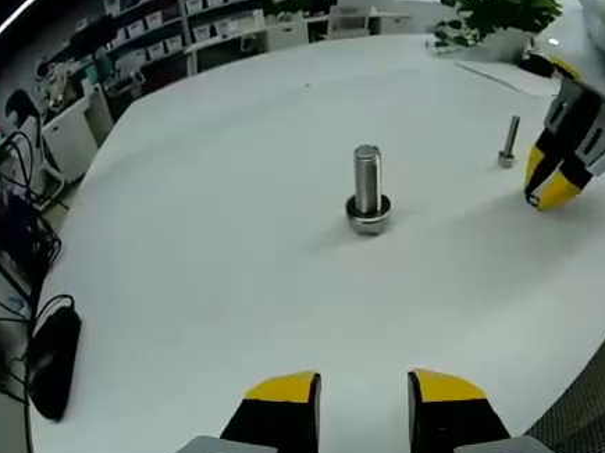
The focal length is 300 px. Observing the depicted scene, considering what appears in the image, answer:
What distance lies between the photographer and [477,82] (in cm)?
48.9

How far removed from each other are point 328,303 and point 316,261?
38 millimetres

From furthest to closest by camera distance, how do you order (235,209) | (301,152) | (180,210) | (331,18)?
(331,18)
(301,152)
(180,210)
(235,209)

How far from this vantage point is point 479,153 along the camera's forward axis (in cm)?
29.1

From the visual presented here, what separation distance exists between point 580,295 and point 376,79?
0.520m

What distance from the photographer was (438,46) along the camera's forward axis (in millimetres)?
647

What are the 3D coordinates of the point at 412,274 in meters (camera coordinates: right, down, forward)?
(0.077, 0.034, 0.196)

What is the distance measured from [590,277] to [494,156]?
18.4cm

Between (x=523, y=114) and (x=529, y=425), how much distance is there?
47.3 centimetres

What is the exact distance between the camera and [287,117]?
1.420 ft

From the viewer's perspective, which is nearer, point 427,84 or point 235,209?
point 235,209

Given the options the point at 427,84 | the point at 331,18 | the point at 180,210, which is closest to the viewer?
the point at 180,210

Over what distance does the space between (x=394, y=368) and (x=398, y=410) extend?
2.6 centimetres

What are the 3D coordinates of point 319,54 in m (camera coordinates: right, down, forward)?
(0.028, -0.519, 0.785)

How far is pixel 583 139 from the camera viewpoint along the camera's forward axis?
154 mm

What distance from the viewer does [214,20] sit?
3.753m

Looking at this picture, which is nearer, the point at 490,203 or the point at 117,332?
the point at 117,332

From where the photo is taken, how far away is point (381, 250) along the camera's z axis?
0.216m

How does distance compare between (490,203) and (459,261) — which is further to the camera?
(490,203)

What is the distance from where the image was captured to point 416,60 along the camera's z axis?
2.117ft

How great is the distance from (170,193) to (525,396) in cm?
39.4

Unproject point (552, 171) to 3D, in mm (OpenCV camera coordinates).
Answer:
(238, -59, 206)

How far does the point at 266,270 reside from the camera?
0.225m
